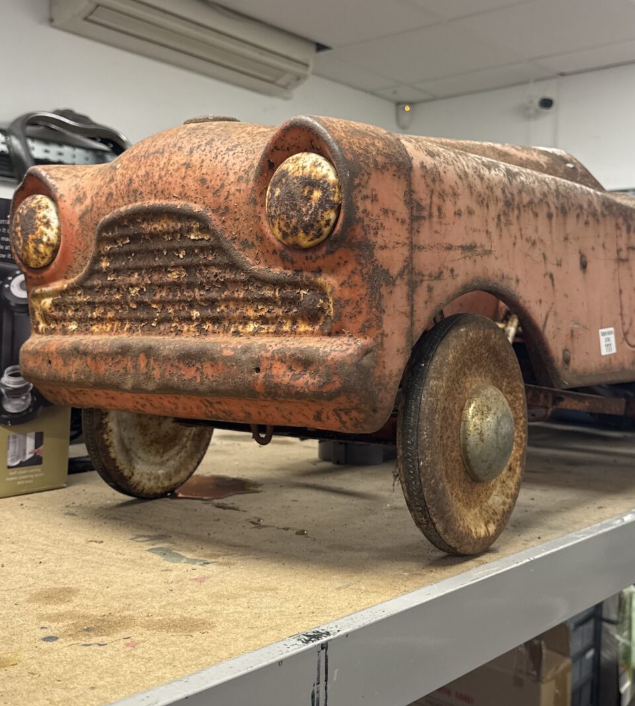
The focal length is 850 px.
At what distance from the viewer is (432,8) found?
4035 mm

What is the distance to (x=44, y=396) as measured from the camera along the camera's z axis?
4.33 feet

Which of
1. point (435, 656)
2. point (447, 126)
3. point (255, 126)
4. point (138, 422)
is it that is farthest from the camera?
point (447, 126)

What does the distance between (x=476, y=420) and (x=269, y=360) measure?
0.26 m

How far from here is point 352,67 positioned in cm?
500

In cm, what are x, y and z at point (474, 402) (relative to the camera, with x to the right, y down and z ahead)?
(19, 6, 102)

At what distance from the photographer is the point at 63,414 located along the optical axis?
1.43 meters

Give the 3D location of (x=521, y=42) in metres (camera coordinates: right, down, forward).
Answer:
(1.13, -1.71, 4.57)

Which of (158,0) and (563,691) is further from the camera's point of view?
(158,0)

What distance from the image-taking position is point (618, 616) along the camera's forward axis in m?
2.28

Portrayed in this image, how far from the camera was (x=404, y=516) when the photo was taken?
50.6 inches

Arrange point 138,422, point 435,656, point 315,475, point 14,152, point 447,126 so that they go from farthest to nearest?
point 447,126, point 14,152, point 315,475, point 138,422, point 435,656

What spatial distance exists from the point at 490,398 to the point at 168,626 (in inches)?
18.3

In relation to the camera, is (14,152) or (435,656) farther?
(14,152)

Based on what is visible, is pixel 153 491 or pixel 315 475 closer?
pixel 153 491

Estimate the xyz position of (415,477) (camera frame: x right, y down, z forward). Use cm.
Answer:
(11, 13, 94)

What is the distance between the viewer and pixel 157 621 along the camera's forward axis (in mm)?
799

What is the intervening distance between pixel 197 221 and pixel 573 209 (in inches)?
22.1

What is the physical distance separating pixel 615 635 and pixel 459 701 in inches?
19.7

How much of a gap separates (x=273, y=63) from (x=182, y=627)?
4082mm

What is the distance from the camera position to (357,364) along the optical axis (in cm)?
88

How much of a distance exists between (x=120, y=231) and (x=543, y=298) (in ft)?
1.86

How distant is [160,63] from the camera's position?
4291 mm
